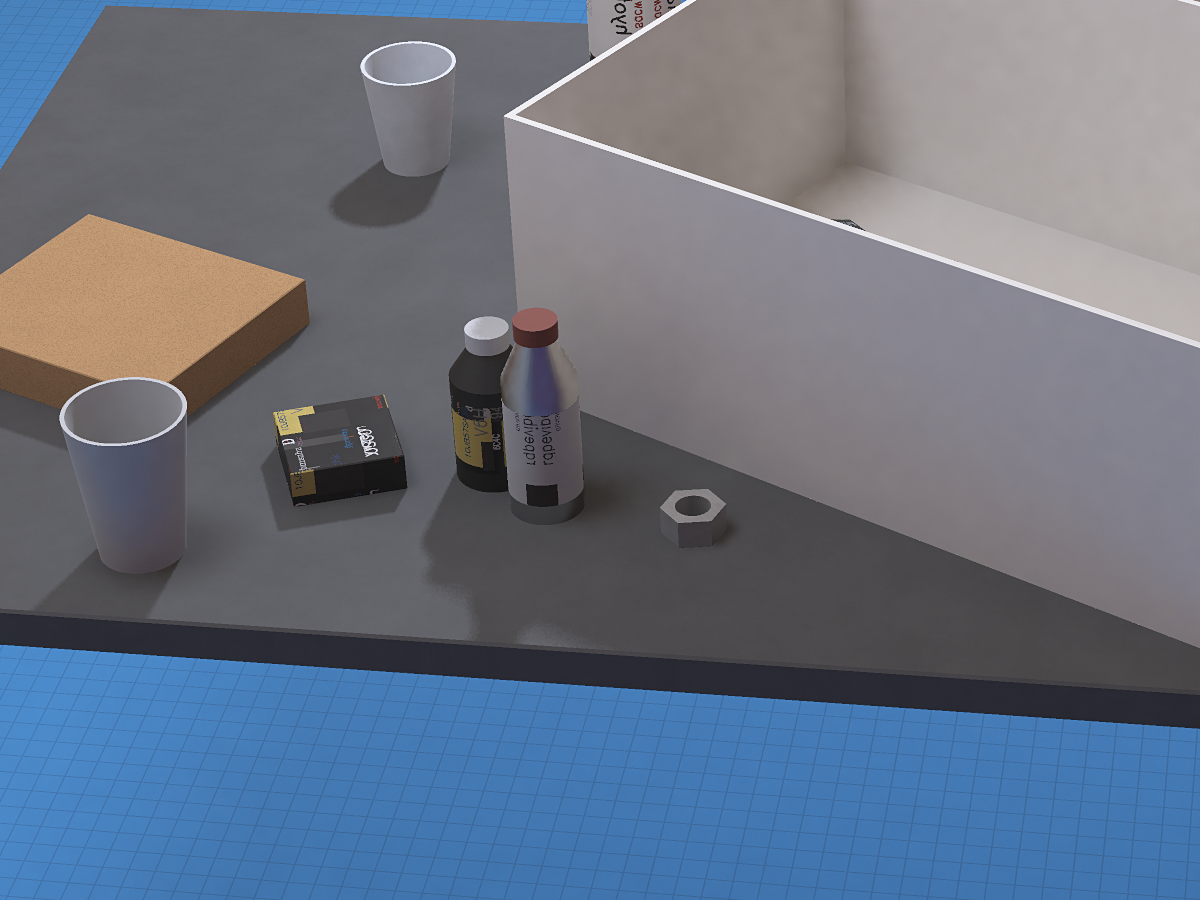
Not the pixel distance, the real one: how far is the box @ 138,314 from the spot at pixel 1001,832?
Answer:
1.06 meters
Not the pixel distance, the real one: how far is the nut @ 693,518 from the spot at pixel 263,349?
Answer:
0.40 meters
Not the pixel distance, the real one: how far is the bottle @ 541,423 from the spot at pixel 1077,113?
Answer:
0.53 meters
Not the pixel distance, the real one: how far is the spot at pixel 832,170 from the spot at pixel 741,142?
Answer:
0.14 meters
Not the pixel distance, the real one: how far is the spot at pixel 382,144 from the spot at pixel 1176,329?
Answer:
0.65 meters
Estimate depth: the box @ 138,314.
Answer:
2.64 meters
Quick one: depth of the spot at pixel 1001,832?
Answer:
3.31 meters
